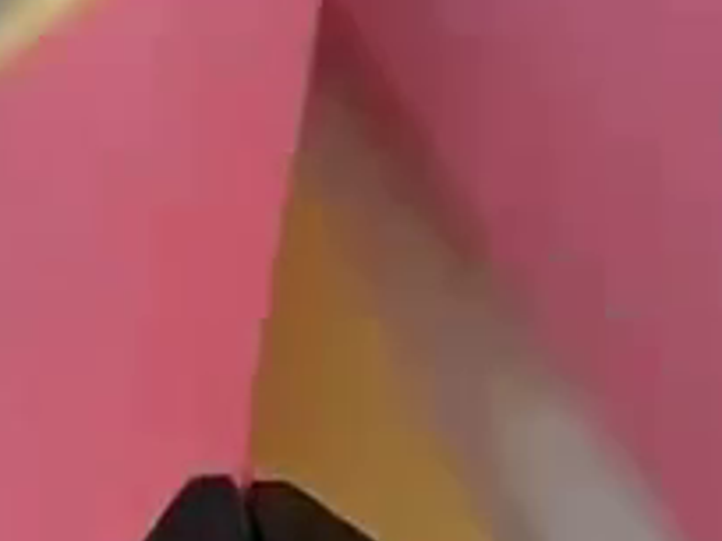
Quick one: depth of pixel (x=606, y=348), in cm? 22.8 cm
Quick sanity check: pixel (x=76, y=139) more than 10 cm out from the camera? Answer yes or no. yes
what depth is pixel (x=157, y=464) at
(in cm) 25.3 cm
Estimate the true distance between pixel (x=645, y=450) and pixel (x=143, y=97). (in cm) 15.0 cm
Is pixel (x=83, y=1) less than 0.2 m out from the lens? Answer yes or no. no
